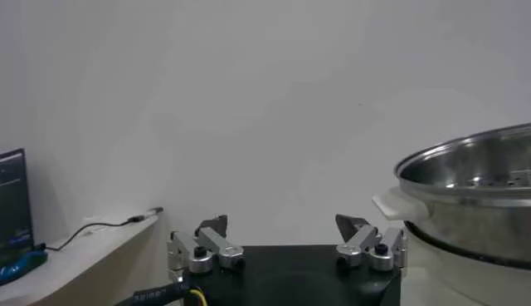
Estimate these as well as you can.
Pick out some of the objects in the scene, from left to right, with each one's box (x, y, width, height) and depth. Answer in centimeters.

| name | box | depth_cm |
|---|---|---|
| black computer monitor | [0, 149, 34, 118] | 64.4 |
| silver metal steamer pot | [373, 124, 158, 145] | 24.8 |
| white electric cooker | [402, 231, 129, 75] | 32.9 |

